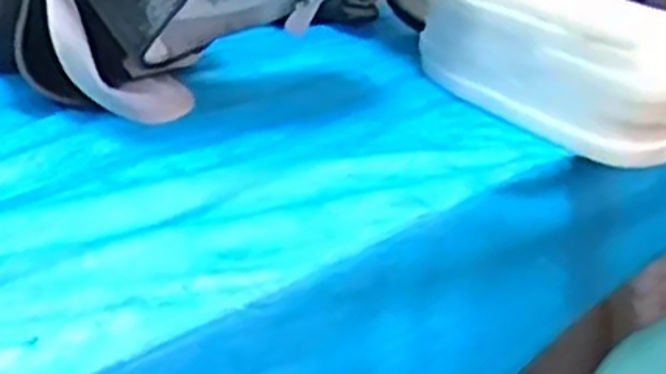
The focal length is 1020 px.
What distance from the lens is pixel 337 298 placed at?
610 mm

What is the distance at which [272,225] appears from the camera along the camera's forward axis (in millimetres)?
641

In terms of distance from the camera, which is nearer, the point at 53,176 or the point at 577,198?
the point at 53,176

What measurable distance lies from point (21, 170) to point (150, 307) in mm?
213

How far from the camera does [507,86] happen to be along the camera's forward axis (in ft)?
2.817

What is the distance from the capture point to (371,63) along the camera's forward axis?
3.277 feet

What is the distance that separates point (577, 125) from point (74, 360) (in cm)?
46.5

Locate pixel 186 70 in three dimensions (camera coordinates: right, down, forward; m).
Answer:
(-0.141, -0.112, 0.964)

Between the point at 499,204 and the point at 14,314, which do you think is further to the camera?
the point at 499,204

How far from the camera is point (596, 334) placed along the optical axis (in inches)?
66.48

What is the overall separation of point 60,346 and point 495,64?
0.478m

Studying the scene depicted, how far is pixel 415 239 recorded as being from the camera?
662 mm

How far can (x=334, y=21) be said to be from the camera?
106.5cm

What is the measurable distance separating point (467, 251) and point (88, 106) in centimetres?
30.8

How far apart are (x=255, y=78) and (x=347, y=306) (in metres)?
0.377

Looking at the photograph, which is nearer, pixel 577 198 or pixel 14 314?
pixel 14 314

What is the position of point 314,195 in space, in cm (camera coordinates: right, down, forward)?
(-1.3, 0.6, 68.3)

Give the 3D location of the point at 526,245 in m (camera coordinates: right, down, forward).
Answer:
(0.146, 0.044, 0.804)

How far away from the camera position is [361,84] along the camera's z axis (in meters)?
0.936

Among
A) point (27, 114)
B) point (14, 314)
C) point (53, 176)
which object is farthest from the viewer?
point (27, 114)

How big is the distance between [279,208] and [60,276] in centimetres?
16.0

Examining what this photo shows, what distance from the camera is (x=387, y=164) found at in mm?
747

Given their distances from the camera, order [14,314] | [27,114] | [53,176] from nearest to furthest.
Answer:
[14,314] → [53,176] → [27,114]
